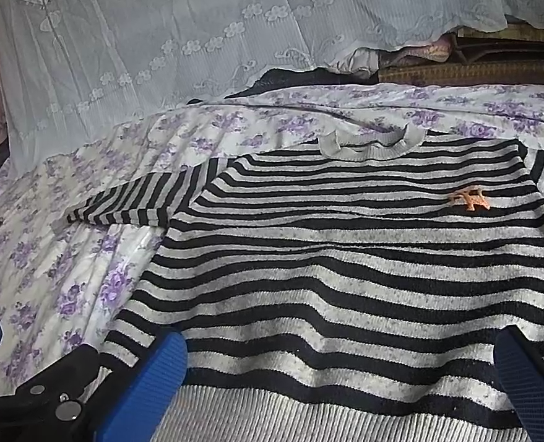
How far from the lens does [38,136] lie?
39.62 inches

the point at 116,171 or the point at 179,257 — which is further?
the point at 116,171

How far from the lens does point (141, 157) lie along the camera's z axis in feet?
2.405

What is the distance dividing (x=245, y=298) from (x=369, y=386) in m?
0.121

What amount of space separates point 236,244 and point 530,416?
329mm

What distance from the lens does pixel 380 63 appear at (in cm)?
78.2

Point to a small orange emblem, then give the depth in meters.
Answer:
[473, 199], 0.341 meters

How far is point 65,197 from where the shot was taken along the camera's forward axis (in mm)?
692

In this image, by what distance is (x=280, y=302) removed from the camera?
276mm

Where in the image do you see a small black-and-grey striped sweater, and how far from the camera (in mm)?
(358, 297), 284 mm

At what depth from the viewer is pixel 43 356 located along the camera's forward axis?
1.051 feet

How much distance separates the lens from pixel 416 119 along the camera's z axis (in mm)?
540

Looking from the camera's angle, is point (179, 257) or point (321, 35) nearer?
point (179, 257)

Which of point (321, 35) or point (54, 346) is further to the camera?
point (321, 35)

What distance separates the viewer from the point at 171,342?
11.3cm

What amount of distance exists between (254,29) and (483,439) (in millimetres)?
889

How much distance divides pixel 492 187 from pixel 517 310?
17.8 cm

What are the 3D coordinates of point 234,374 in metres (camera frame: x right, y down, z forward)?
(-0.029, 0.105, 0.249)

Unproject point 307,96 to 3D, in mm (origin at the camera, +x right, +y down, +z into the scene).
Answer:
(66, -251, 743)
